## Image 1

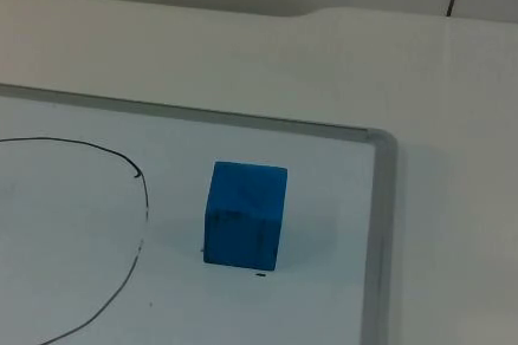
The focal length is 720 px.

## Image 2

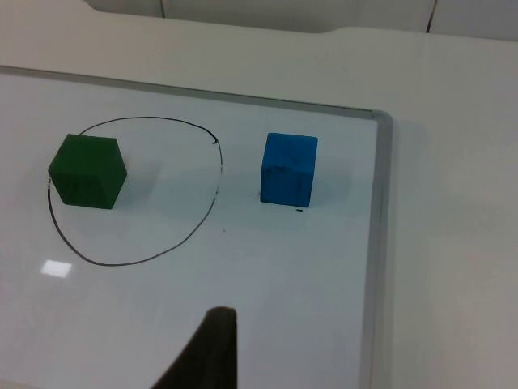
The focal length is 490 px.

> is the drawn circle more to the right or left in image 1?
left
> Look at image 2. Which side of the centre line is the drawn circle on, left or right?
left
